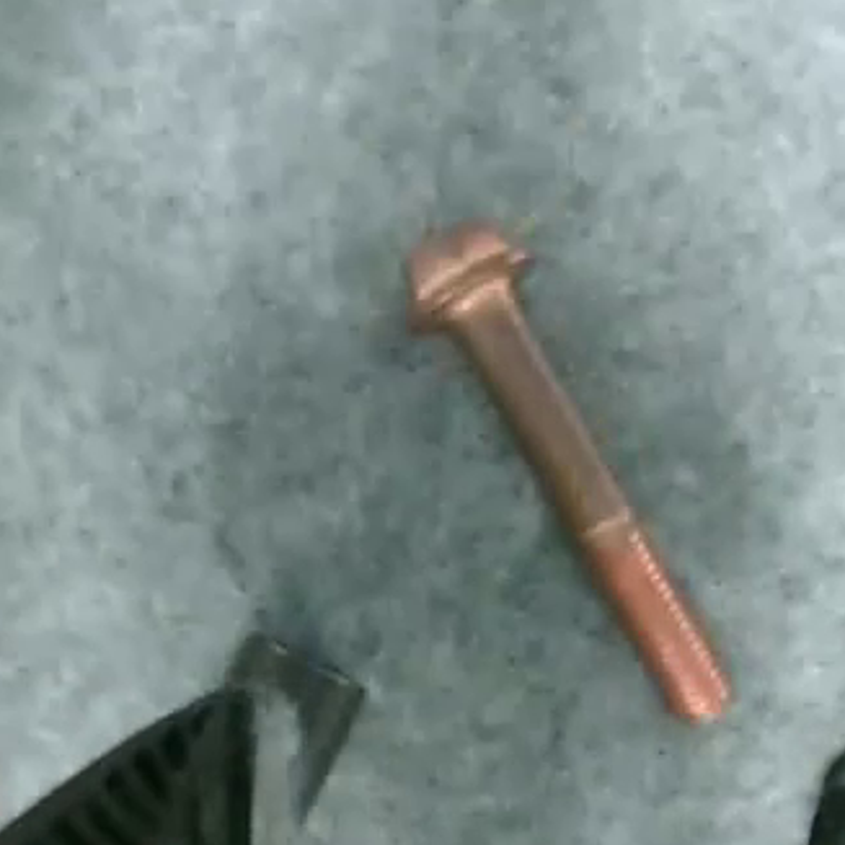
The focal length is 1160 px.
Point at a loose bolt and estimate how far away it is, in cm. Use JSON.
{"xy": [567, 469], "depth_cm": 15.4}
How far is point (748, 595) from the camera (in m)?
0.159
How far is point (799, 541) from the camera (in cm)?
16.0
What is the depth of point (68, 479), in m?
0.161
